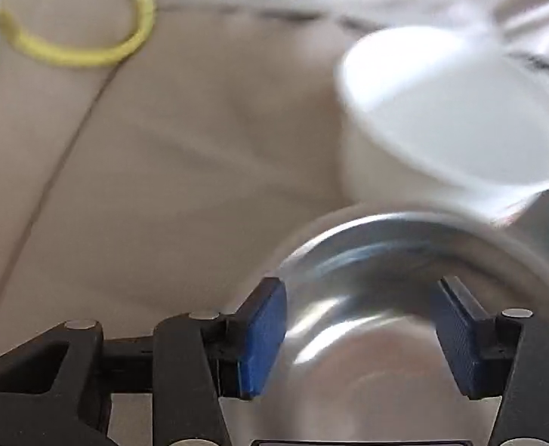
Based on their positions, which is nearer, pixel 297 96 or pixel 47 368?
pixel 47 368

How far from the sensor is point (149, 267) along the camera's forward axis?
311mm

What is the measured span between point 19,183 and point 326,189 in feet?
0.65

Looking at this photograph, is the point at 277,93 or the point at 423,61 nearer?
the point at 423,61

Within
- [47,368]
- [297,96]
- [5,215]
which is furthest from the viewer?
[297,96]

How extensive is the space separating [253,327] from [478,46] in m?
0.31

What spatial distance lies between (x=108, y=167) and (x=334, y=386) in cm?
20.2

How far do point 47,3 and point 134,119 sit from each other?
0.17m

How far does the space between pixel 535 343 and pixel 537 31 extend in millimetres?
496

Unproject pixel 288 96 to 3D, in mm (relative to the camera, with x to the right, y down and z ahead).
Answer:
(9, -91, 401)

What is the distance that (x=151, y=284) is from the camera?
30.4 centimetres

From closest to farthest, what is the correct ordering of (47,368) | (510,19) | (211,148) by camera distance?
1. (47,368)
2. (211,148)
3. (510,19)

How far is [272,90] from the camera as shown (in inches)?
15.94

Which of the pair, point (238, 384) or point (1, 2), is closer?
point (238, 384)

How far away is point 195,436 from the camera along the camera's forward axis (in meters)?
0.07

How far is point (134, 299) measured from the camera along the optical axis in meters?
0.30

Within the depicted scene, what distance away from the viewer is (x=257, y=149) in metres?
0.37

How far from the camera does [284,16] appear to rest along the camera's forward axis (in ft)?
1.55

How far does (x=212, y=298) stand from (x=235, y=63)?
0.20 metres

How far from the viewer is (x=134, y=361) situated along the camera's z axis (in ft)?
0.32

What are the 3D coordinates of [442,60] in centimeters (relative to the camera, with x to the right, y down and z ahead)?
(10.7, -10.4, 34.3)

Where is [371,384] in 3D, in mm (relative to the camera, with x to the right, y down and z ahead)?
(43, 76, 252)

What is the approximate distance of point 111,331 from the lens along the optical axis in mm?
285
